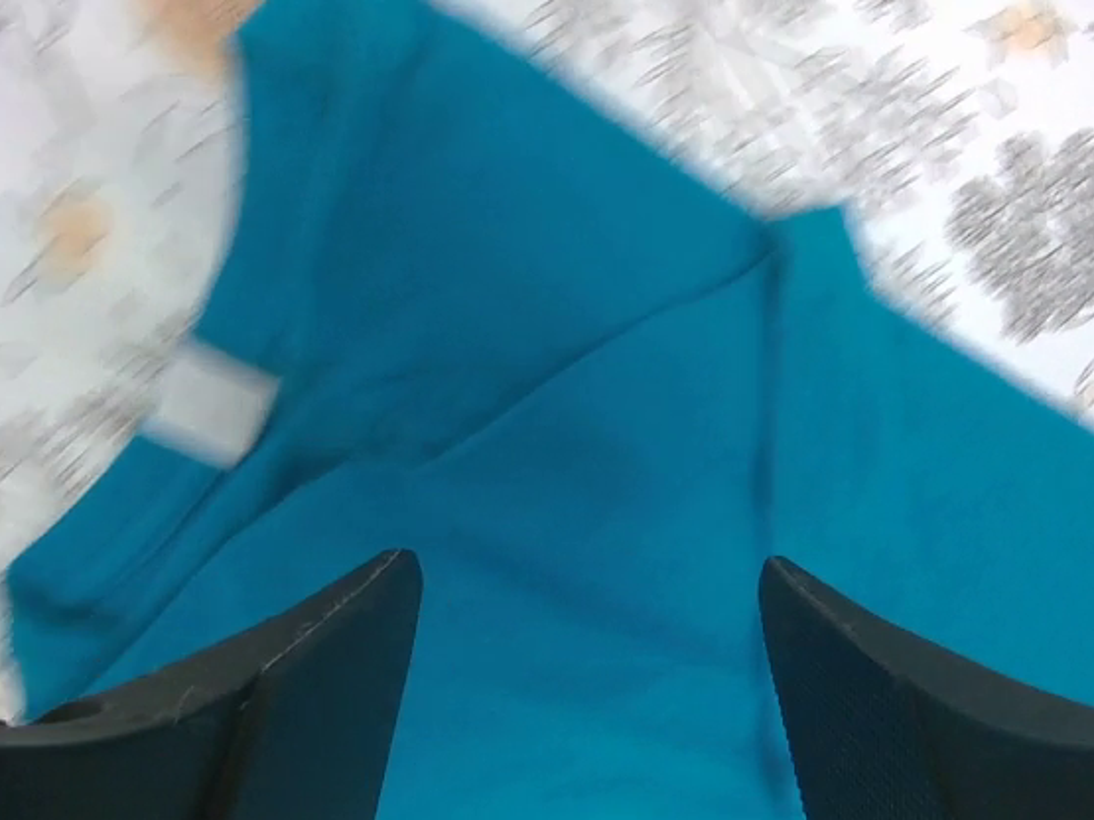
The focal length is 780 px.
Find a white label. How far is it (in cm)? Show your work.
Position in the image: (207, 414)
Edge pixels: (159, 383), (261, 429)
Size in the image = √((261 − 159)² + (429 − 383)²) = 112 px
Actual size ≈ 2.7 cm
Depth = focal length × actual size / size in the image = 780 × 2.7 / 112 = 18.8 cm
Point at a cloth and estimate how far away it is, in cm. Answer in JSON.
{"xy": [580, 383], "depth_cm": 20.1}
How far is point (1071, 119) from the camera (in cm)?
19.8
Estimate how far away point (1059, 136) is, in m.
0.20
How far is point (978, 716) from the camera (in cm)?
7.2
